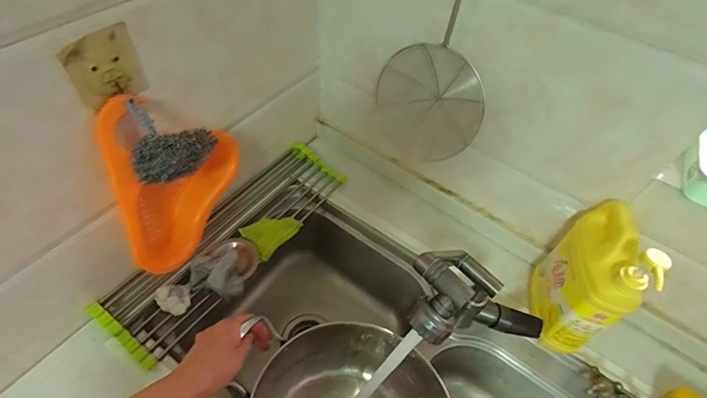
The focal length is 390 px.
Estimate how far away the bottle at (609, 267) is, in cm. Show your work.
Endpoints: (538, 341), (659, 249)
True size ≈ 21.7 cm
Apparent size = √((659 − 538)² + (341 − 249)²) = 152 px
Depth = focal length × true size ÷ apparent size = 390 × 21.7 ÷ 152 = 55.7 cm
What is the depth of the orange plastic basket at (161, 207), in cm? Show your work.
Endpoints: (130, 95), (132, 254)
True size ≈ 21.9 cm
Apparent size = √((132 − 130)² + (254 − 95)²) = 159 px
Depth = focal length × true size ÷ apparent size = 390 × 21.9 ÷ 159 = 53.7 cm
